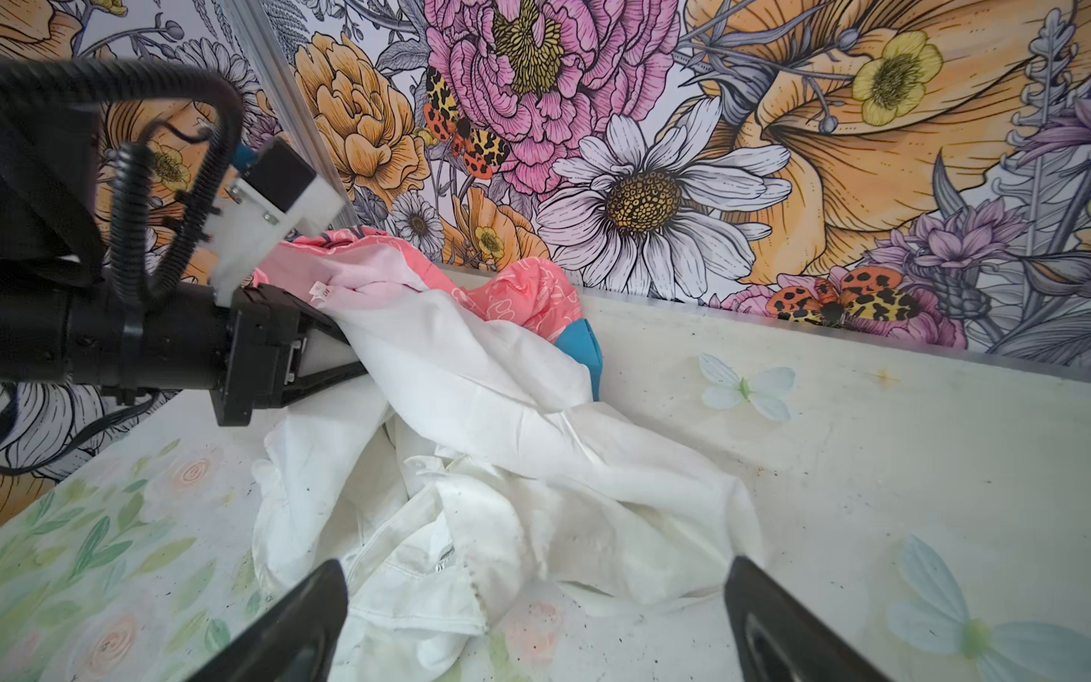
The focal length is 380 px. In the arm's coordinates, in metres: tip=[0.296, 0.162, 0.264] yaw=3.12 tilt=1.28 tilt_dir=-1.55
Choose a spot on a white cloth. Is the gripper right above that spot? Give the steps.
White cloth: at (517, 486)
Spot straight below the gripper: below the picture
Gap right in the picture ≈ -0.030 m
Gap up in the picture ≈ 0.101 m
Picture right, in the arm's axes = (cos(yaw), sin(yaw)) = (cos(3.12), sin(3.12)) = (-1.000, 0.022)
Picture up, in the arm's axes = (-sin(yaw), cos(yaw)) = (-0.022, -1.000)
Move = gap right × picture right + gap up × picture up = -0.030 × (-1.000, 0.022) + 0.101 × (-0.022, -1.000) = (0.028, -0.102) m
New position = tip + move = (0.296, 0.162) + (0.028, -0.102) = (0.324, 0.060) m
Distance to move = √(0.028² + (-0.102)²) = 0.106 m
Lined up (within 0.02 m)? 0.106 ≥ 0.02, so no
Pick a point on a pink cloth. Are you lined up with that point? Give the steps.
Pink cloth: at (532, 287)
Spot straight below the gripper: below the picture
Gap right in the picture ≈ -0.027 m
Gap up in the picture ≈ 0.407 m
Picture right, in the arm's axes = (cos(yaw), sin(yaw)) = (cos(3.12), sin(3.12)) = (-1.000, 0.022)
Picture up, in the arm's axes = (-sin(yaw), cos(yaw)) = (-0.022, -1.000)
Move = gap right × picture right + gap up × picture up = -0.027 × (-1.000, 0.022) + 0.407 × (-0.022, -1.000) = (0.018, -0.408) m
New position = tip + move = (0.296, 0.162) + (0.018, -0.408) = (0.314, -0.246) m
Distance to move = √(0.018² + (-0.408)²) = 0.408 m
Lined up (within 0.02 m)? 0.408 ≥ 0.02, so no
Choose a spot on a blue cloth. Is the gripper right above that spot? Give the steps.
Blue cloth: at (577, 342)
Spot straight below the gripper: below the picture
Gap right in the picture ≈ 0.024 m
Gap up in the picture ≈ 0.277 m
Picture right, in the arm's axes = (cos(yaw), sin(yaw)) = (cos(3.12), sin(3.12)) = (-1.000, 0.022)
Picture up, in the arm's axes = (-sin(yaw), cos(yaw)) = (-0.022, -1.000)
Move = gap right × picture right + gap up × picture up = 0.024 × (-1.000, 0.022) + 0.277 × (-0.022, -1.000) = (-0.030, -0.276) m
New position = tip + move = (0.296, 0.162) + (-0.030, -0.276) = (0.266, -0.114) m
Distance to move = √((-0.030)² + (-0.276)²) = 0.278 m
Lined up (within 0.02 m)? 0.278 ≥ 0.02, so no
